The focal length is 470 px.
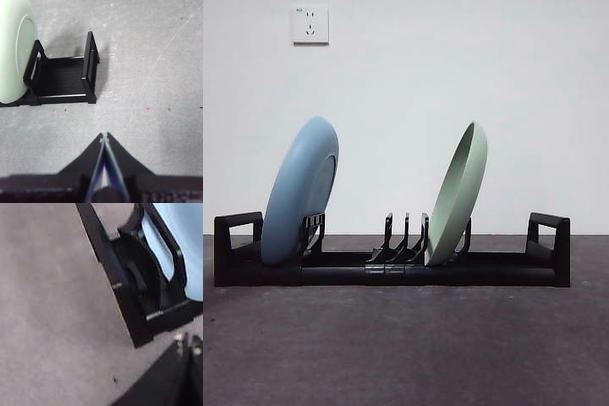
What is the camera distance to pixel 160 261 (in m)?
0.41

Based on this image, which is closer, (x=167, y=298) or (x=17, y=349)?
(x=167, y=298)

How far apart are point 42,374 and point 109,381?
0.180 ft

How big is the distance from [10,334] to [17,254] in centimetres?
9.4

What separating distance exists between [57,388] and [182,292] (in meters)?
0.12

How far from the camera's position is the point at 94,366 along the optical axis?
0.39 metres

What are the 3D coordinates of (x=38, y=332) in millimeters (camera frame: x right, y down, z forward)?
(-51, 23, 418)

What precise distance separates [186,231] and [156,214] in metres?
0.04

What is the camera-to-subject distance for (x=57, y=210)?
508 millimetres

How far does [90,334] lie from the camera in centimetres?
40.4

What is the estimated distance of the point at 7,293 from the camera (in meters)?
0.45

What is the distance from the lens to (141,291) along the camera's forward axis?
0.40 metres

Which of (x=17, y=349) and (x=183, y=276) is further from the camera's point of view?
(x=17, y=349)

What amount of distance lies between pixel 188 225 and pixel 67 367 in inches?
5.99

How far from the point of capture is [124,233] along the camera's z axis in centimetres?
42.8

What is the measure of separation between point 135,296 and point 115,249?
90 mm

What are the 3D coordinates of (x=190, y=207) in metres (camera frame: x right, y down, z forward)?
(0.073, -0.081, 0.385)

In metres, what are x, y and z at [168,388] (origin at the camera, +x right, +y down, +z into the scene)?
(0.014, 0.018, 0.099)

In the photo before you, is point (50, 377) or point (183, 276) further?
point (50, 377)

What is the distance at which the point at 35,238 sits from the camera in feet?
1.61

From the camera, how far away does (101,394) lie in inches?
14.49
